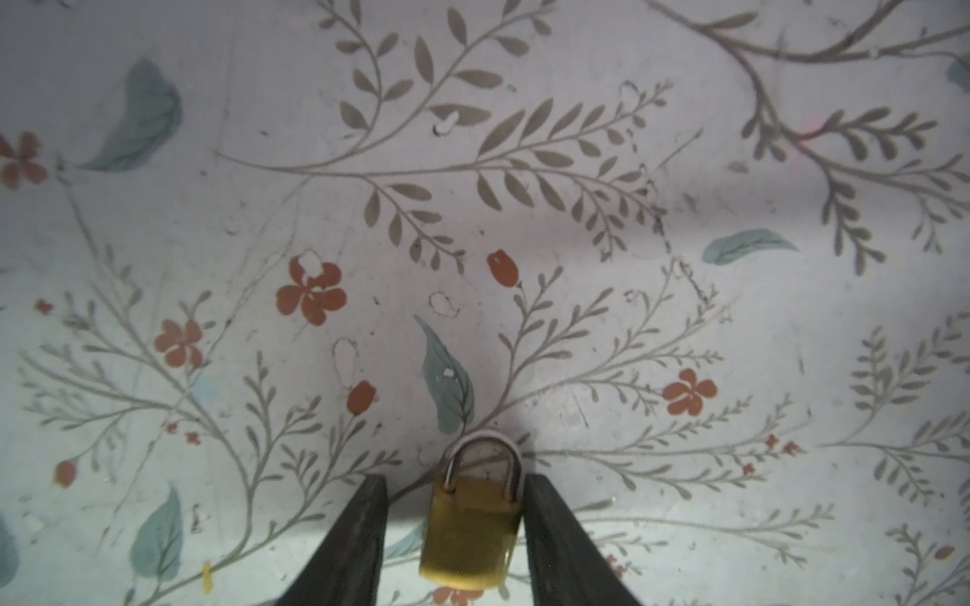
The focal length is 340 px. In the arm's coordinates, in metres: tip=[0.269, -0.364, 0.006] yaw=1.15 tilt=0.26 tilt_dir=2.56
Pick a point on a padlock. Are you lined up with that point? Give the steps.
Padlock: pixel (476, 508)
Spot straight below the gripper: (453, 495)
Offset right in the image ~ 0.006 m
Offset up in the image ~ 0.002 m
Image right, in the arm's axes = (cos(yaw), sin(yaw)) = (cos(1.15), sin(1.15)) = (0.408, 0.913)
Image up, in the arm's axes = (-sin(yaw), cos(yaw)) = (-0.913, 0.408)
Move = offset right * image right + offset up * image up = 0.006 * (0.408, 0.913) + 0.002 * (-0.913, 0.408) = (0.001, 0.006) m
Target = tip + move = (0.269, -0.364) + (0.001, 0.006) = (0.270, -0.358) m
Distance to move = sqrt(0.001**2 + 0.006**2) = 0.006 m
Lined up (within 0.02 m)? 0.006 < 0.02, so yes
